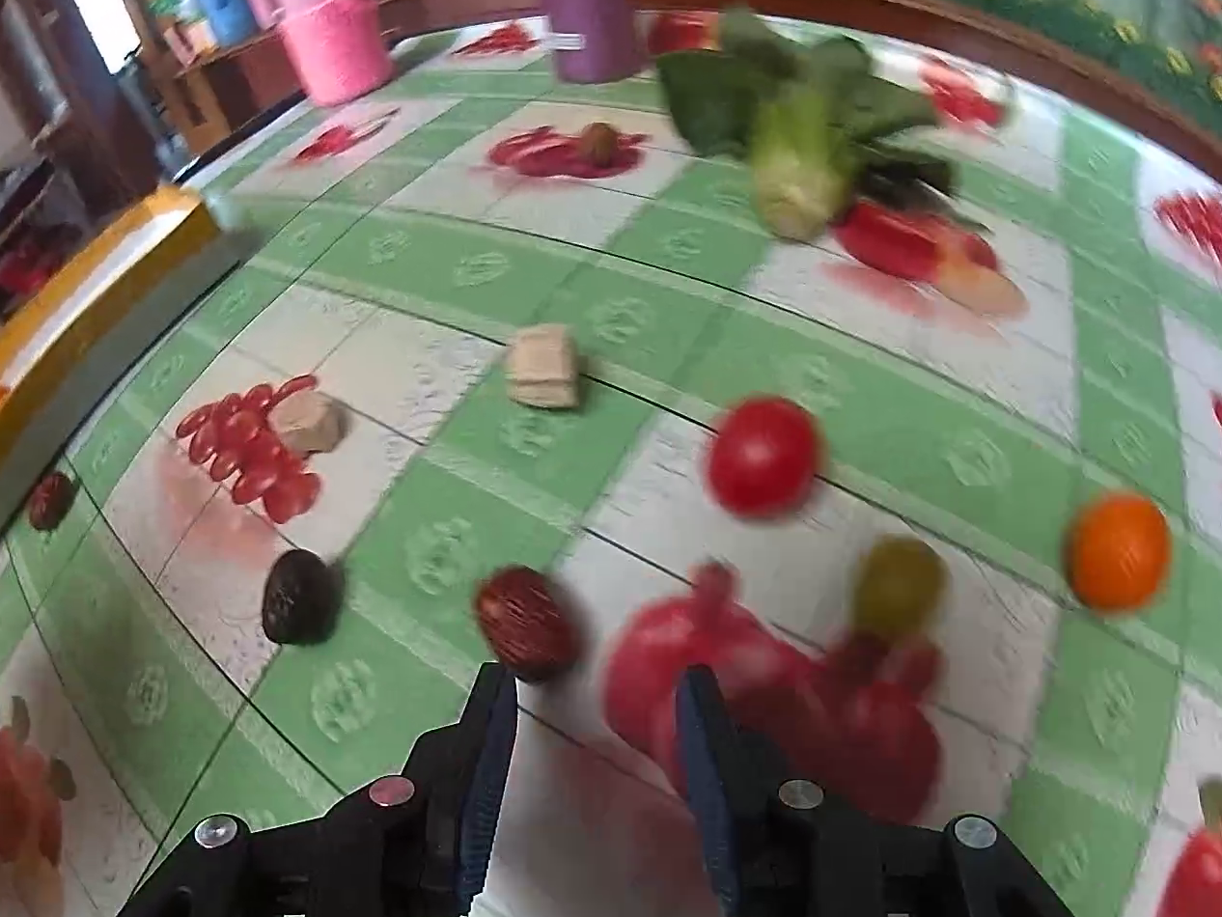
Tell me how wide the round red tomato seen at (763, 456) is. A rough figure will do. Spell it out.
three centimetres

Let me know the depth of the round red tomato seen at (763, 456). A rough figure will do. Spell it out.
fourteen centimetres

